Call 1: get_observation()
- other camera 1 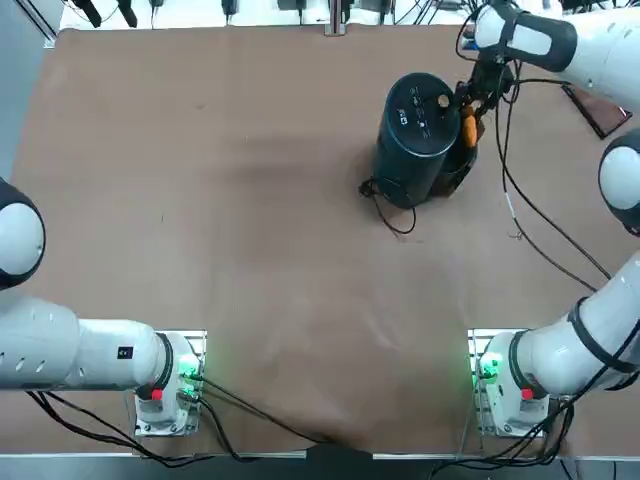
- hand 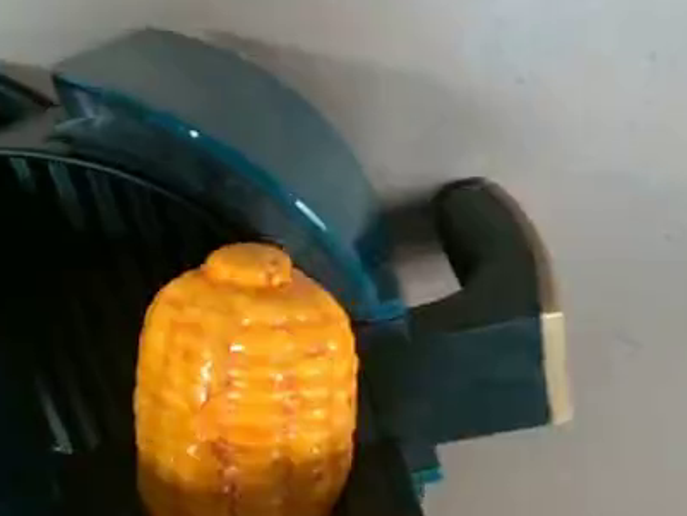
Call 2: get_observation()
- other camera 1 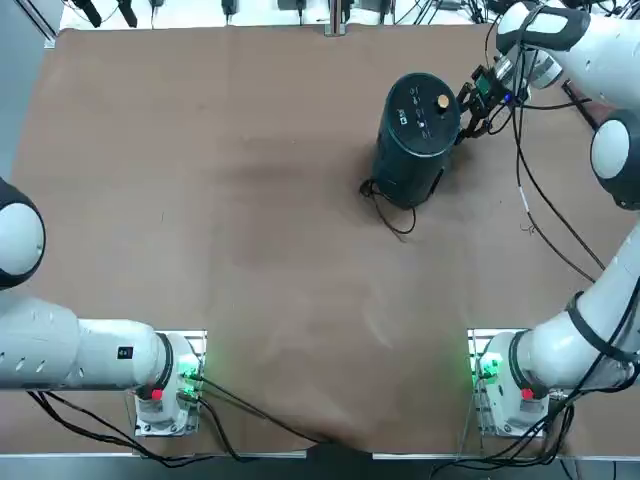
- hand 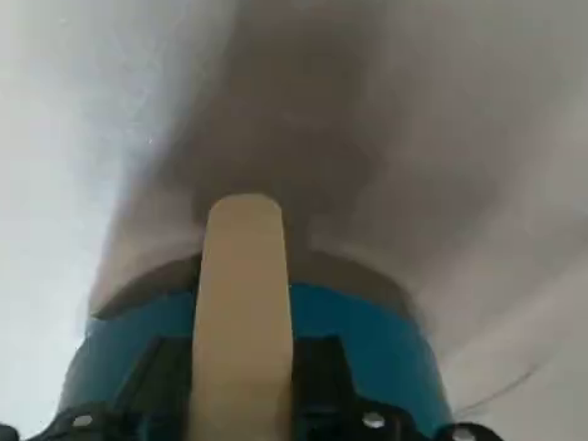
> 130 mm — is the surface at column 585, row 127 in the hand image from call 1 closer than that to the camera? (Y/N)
N
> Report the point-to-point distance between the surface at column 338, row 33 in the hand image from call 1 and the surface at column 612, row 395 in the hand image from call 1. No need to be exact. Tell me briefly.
Roughly 207 mm.
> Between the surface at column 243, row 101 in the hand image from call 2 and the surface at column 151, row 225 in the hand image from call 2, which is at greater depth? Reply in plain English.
Looks like the surface at column 151, row 225 in the hand image from call 2.
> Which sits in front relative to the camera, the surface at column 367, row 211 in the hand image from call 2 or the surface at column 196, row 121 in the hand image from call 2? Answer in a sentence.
The closer one is the surface at column 196, row 121 in the hand image from call 2.
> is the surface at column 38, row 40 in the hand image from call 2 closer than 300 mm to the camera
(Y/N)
Y
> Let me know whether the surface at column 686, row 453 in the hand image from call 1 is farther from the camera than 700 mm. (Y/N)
N
